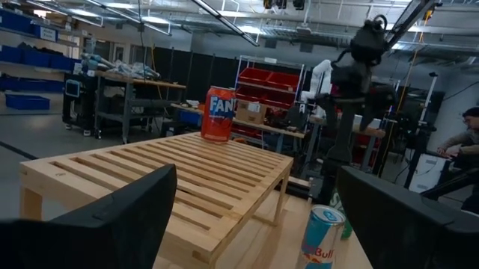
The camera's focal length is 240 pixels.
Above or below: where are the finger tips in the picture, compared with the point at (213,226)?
above
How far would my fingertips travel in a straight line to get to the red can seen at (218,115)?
42.2 centimeters
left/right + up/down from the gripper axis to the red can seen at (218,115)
left: 5.9 centimeters, then down: 8.0 centimeters
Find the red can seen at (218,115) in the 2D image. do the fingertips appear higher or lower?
lower
